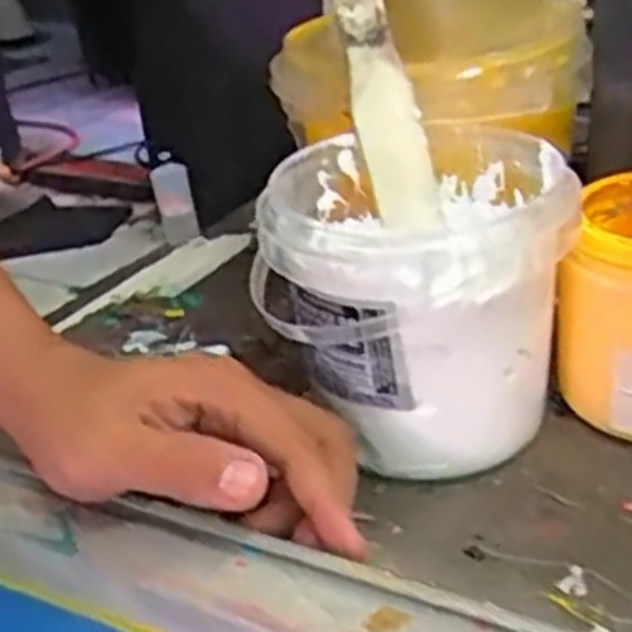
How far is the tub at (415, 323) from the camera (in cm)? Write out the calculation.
Opposite edges: (428, 123), (428, 481)
Actual span ≈ 15.2 cm
Apparent span = 481 − 123 = 358 px
Focal length ≈ 970 px
Distance = focal length × actual span / apparent span = 970 × 15.2 / 358 = 41.2 cm
